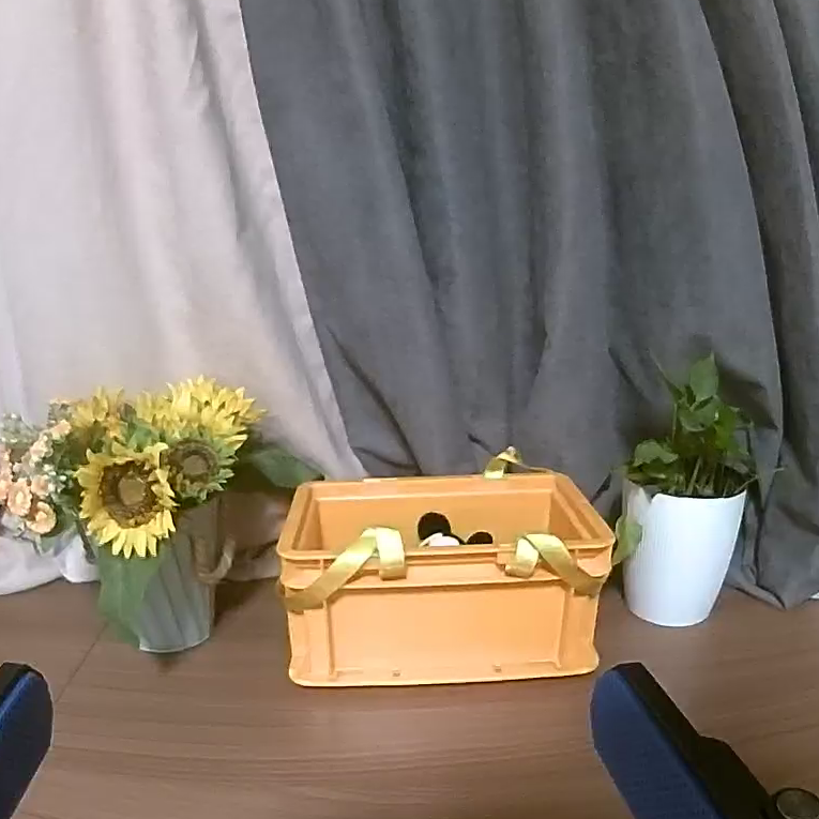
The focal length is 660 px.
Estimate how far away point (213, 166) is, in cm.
63.2
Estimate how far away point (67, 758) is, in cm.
50.5
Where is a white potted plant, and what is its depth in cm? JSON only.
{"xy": [682, 533], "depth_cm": 57.8}
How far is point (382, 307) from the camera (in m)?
0.679
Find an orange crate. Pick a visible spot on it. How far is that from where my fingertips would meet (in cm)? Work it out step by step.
Where the fingertips would meet: pixel (321, 652), depth ≈ 13.1 cm
Orange crate: pixel (441, 621), depth ≈ 56.1 cm
Ahead = object depth − fingertip depth = 56.1 − 13.1 = 43.0 cm
Right of the fingertips ≈ 10.5 cm
Down from the fingertips ≈ 8.8 cm
Straight-line distance = √(ahead² + right² + down²) = √(43.0² + 10.5² + 8.8²) = 45.1 cm
